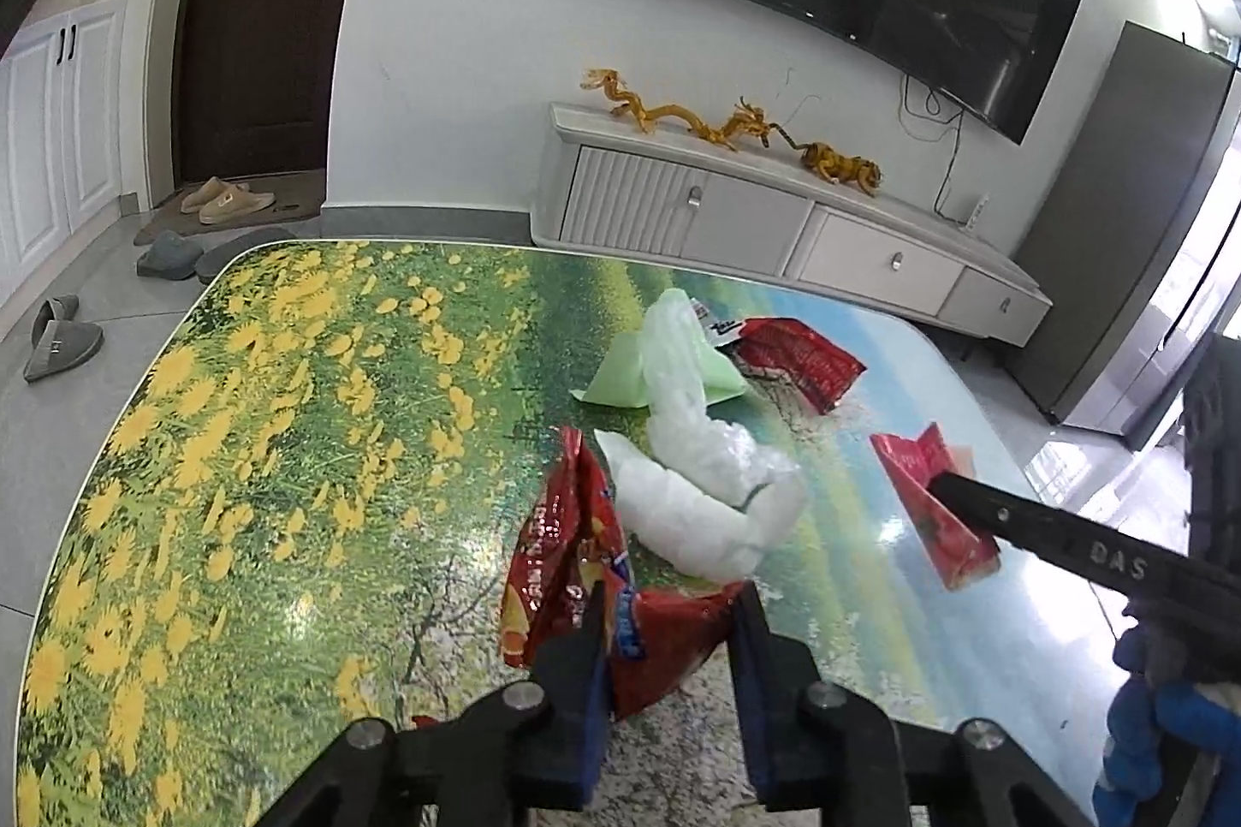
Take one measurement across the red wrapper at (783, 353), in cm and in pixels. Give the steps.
Actual span ~ 7.1 cm
Edge pixels: (739, 330), (849, 387)
Apparent span = sqrt((849 - 739)**2 + (387 - 330)**2) = 124 px
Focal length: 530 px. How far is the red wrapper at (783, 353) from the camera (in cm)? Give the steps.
Depth = focal length * actual span / apparent span = 530 * 7.1 / 124 = 30.3 cm
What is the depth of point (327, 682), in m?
0.130
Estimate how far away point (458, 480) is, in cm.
20.0
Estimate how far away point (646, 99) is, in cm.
111.3
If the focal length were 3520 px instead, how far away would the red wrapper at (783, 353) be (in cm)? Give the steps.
Depth = focal length * actual span / apparent span = 3520 * 7.1 / 124 = 201.5 cm
